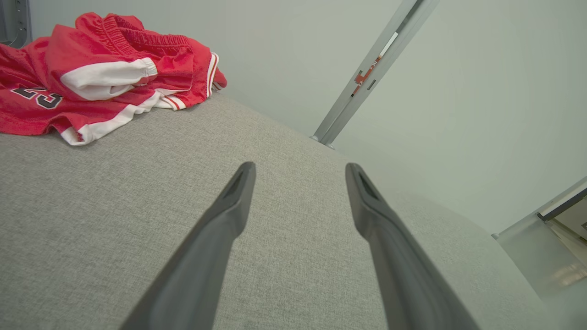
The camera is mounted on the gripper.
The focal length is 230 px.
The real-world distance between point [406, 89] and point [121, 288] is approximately 776 millimetres.
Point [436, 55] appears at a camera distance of 627 millimetres.
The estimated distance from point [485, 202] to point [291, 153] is 1004 millimetres.
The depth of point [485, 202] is 923 millimetres.
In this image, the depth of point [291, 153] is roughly 380 millimetres.
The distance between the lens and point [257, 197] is 269 millimetres.
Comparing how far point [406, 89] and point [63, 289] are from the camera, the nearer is point [63, 289].
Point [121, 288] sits 153 millimetres from the camera.
